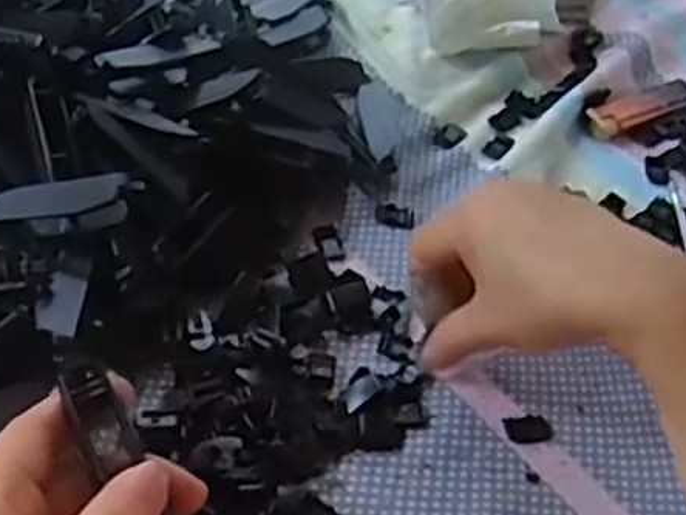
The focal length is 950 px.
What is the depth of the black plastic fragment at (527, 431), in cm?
41.5
